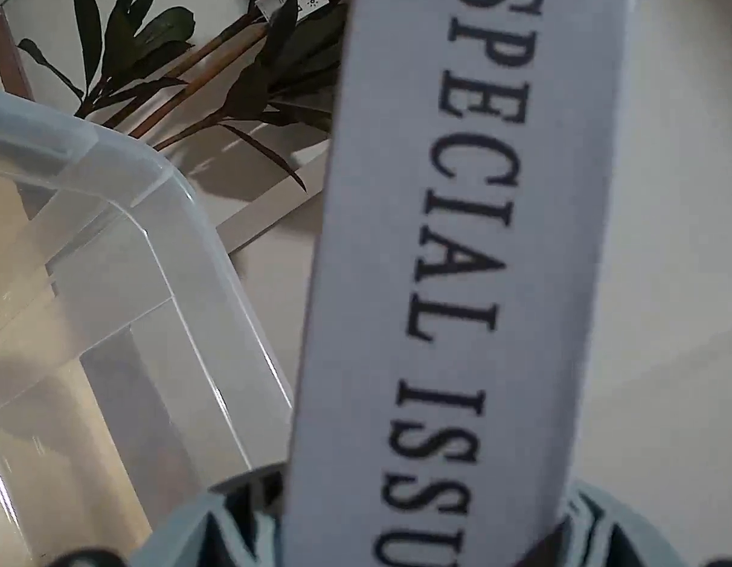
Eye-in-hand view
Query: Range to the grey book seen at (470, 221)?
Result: About 0.080m
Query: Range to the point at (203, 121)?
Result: About 1.300m
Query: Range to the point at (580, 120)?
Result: About 0.079m
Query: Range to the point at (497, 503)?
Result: About 0.081m
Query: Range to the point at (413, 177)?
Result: About 0.080m
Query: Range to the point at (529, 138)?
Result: About 0.079m
